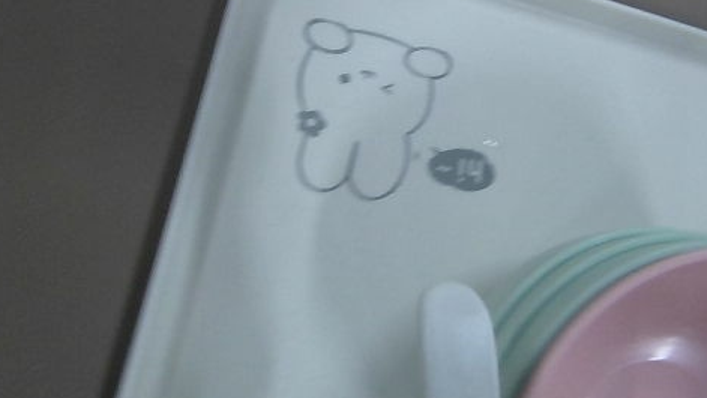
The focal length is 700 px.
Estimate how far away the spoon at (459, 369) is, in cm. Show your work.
Real size ≈ 1.6 cm
Edge pixels: (423, 370), (498, 368)
Size in pixels = √((498 - 423)² + (370 - 368)²) = 75 px
Distance from the camera = focal length · real size / size in pixels = 700 · 1.6 / 75 = 14.9 cm
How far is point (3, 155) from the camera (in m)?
0.232
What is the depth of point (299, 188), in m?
0.258
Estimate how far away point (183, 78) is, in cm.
25.0
